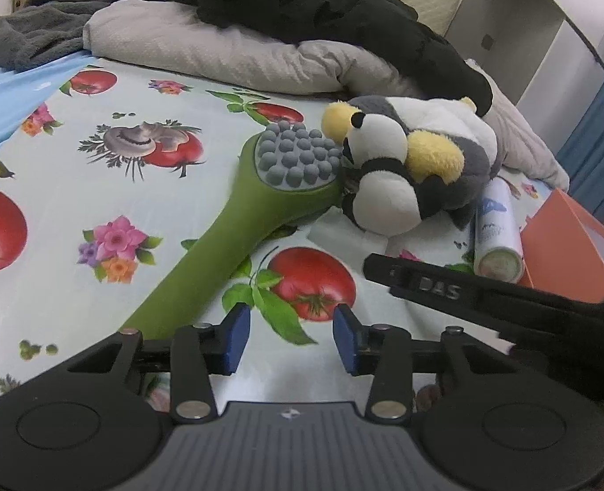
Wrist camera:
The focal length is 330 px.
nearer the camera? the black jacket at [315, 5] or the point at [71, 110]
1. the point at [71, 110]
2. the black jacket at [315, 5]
1
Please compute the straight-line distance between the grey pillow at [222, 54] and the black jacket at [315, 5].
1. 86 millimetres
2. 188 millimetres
2
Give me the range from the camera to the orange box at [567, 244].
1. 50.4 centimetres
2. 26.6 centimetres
2
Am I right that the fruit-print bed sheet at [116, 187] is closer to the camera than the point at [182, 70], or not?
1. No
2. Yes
2
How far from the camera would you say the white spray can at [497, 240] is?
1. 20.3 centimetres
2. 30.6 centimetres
2
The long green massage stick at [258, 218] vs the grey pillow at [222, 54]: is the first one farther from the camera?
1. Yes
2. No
2
